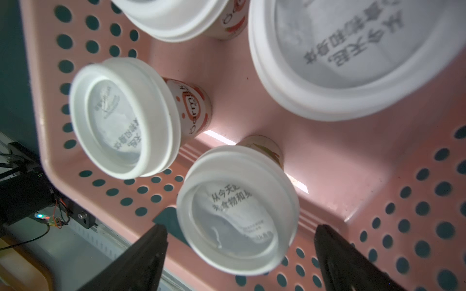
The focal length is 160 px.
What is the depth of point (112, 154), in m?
0.11
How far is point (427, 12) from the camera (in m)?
0.05
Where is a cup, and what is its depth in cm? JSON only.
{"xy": [227, 201], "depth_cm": 8.6}
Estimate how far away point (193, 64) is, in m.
0.15
